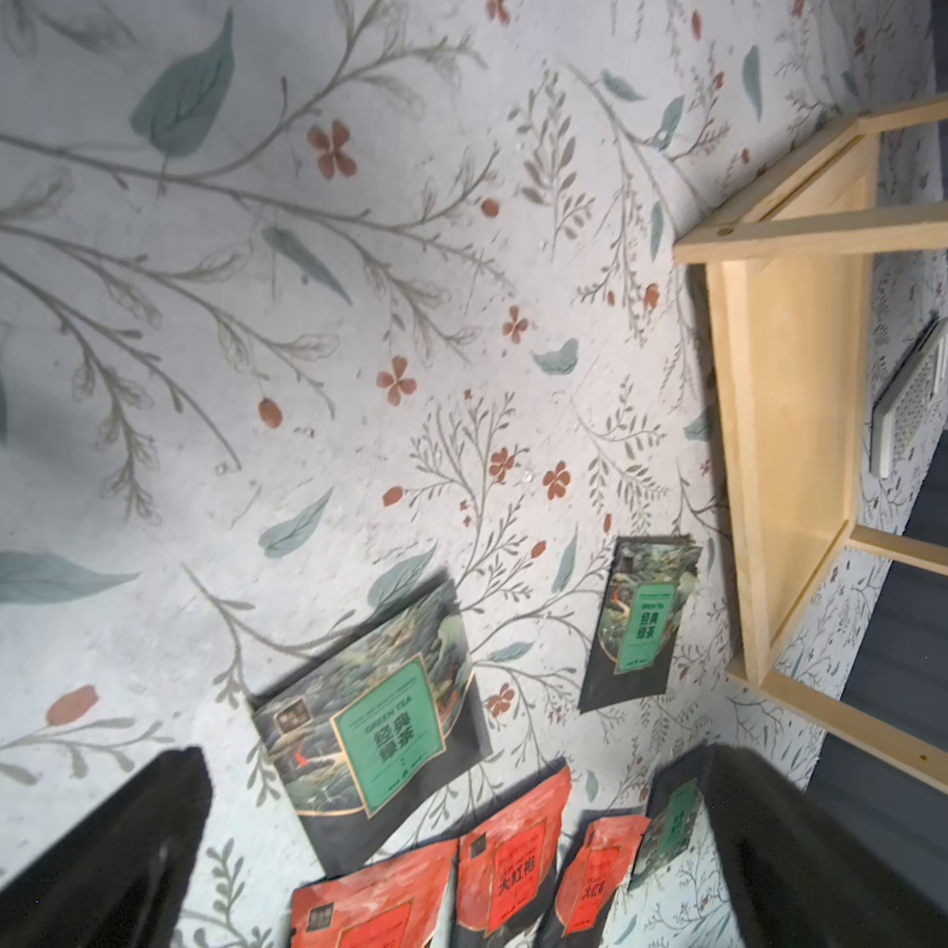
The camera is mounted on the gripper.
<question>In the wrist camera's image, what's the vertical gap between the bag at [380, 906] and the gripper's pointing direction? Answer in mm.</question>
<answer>For the arm to point straight at the bag at [380, 906], its up/down shift in the gripper's own frame is 152 mm down.</answer>
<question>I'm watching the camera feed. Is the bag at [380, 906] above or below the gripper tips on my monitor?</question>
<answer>The bag at [380, 906] appears below the gripper tips in the picture.</answer>
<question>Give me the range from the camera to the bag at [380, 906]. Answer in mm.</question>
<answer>The camera is separated from the bag at [380, 906] by 212 mm.</answer>
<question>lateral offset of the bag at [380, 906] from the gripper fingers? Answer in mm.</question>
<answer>The side-to-side move that centers the gripper on the bag at [380, 906] is 27 mm to the left.</answer>
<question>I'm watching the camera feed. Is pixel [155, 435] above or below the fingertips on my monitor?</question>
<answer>In the photo, pixel [155, 435] is above the fingertips.</answer>
